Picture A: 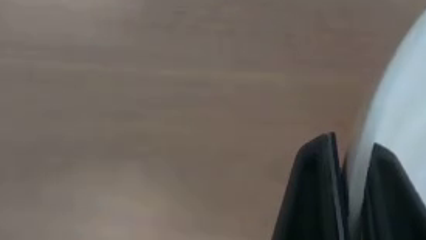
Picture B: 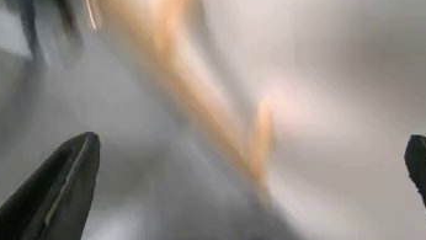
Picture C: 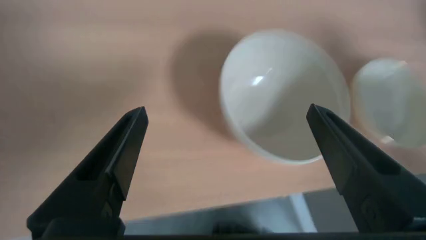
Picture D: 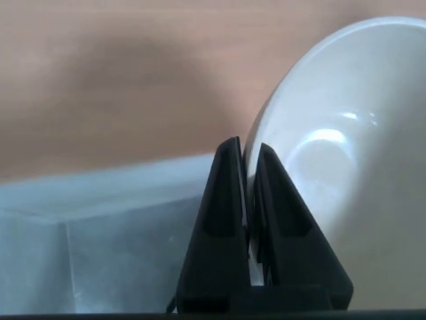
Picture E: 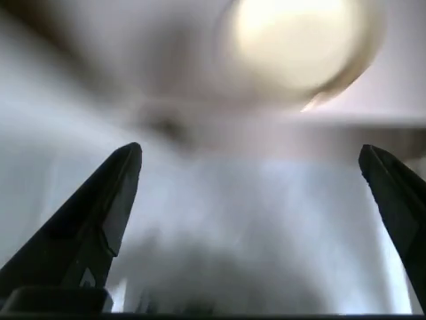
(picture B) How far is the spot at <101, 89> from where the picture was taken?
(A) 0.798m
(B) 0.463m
A

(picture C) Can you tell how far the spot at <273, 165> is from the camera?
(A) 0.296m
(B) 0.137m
A

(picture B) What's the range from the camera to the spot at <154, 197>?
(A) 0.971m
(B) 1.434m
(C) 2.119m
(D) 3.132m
A

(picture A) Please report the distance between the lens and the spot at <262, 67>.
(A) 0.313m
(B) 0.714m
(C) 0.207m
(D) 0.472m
C

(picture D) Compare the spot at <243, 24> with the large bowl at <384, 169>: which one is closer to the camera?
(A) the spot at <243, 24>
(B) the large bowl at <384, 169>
B

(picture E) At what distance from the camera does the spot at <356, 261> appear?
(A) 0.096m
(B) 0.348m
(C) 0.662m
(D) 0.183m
C

